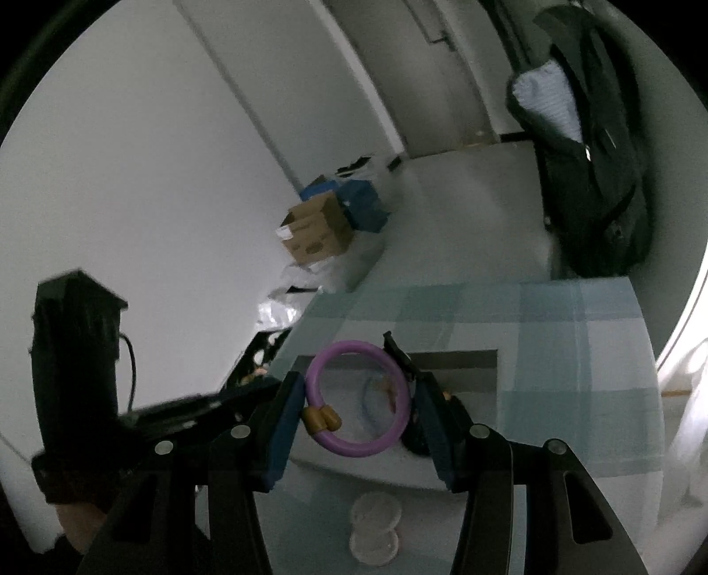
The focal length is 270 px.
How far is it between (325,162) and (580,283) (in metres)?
1.588

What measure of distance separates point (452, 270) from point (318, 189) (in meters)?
0.749

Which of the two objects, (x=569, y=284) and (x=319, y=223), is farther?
(x=319, y=223)

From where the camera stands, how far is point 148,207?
0.710m

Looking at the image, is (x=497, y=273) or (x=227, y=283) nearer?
(x=497, y=273)

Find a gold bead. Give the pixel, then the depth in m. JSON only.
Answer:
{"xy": [315, 420], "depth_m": 0.105}

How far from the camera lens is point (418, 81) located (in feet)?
5.386

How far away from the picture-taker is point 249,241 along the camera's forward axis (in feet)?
3.568

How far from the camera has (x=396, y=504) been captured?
16.7cm

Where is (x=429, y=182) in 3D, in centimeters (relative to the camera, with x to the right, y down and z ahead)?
(46.4, -84.7, 168.4)

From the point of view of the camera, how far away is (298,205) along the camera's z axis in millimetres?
1230

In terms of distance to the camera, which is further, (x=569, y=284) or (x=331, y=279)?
(x=331, y=279)

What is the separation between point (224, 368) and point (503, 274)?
1120 millimetres

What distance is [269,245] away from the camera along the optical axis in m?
1.175

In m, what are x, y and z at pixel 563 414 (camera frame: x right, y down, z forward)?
(0.157, 0.083, 0.156)

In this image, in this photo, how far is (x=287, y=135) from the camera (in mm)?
1229

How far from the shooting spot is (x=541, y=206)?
3.248 ft

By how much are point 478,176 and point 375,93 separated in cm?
126.0
